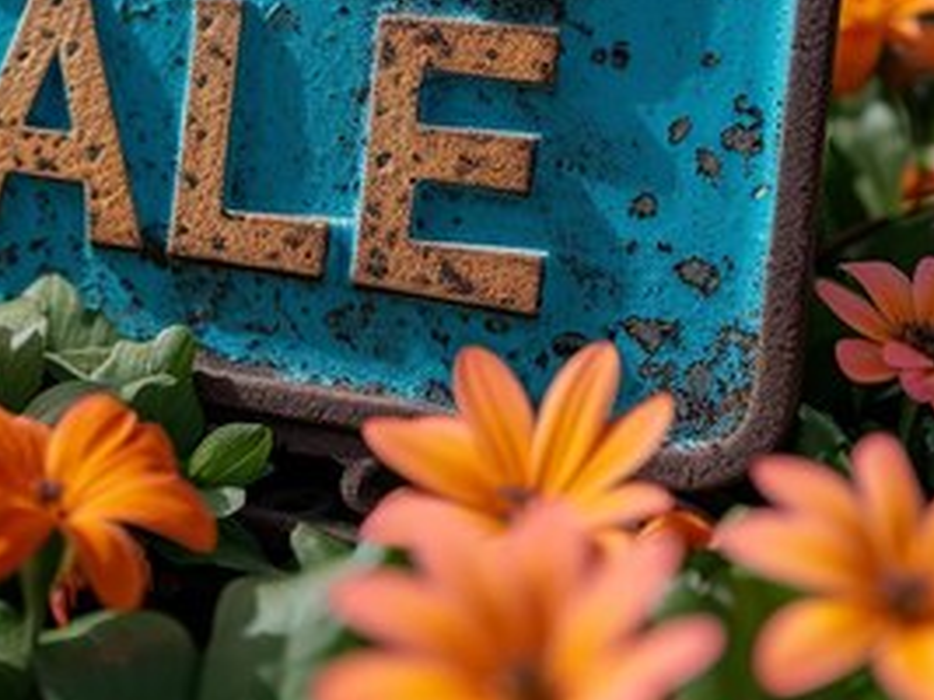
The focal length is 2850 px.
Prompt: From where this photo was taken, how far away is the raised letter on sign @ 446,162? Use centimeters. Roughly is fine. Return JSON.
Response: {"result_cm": 55}

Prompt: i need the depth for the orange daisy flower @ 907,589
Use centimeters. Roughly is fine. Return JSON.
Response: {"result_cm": 41}

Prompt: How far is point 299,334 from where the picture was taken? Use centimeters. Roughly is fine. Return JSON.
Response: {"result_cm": 56}

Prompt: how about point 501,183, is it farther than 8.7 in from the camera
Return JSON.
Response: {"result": true}

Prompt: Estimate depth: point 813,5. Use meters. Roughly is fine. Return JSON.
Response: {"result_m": 0.52}

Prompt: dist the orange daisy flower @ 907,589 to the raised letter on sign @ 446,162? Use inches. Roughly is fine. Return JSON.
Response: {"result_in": 6}

